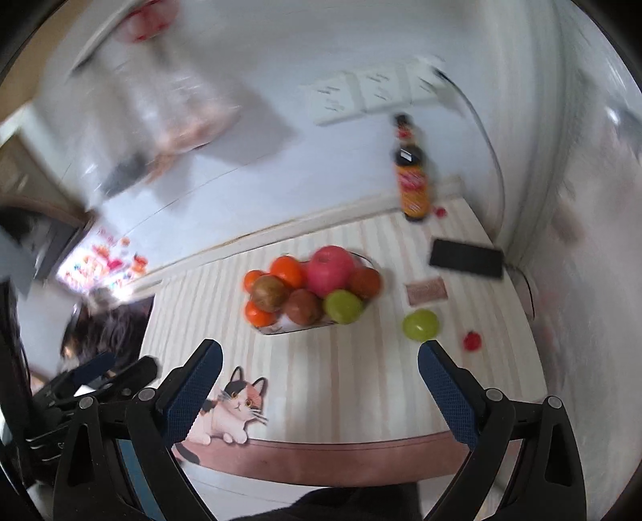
Jaw opening for the red apple located at (x=331, y=266)? A rough figure will do.
Answer:
approximately 3 in
Could a parallel gripper set to 1.2 in close around the green apple located at (x=342, y=306)?
Answer:
no
